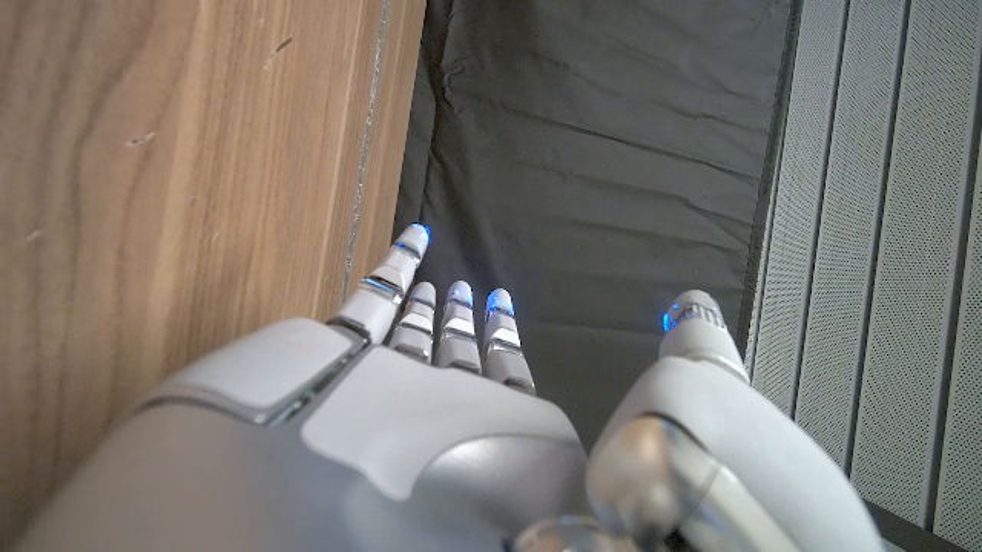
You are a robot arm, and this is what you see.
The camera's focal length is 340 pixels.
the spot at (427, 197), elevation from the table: 5 cm
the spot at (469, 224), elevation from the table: 14 cm
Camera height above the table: 11 cm
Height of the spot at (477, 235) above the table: 16 cm
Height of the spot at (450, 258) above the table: 11 cm
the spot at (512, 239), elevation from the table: 23 cm
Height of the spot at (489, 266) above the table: 19 cm
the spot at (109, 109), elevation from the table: 0 cm
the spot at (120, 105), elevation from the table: 0 cm
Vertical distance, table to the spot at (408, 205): 2 cm
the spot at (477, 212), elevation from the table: 15 cm
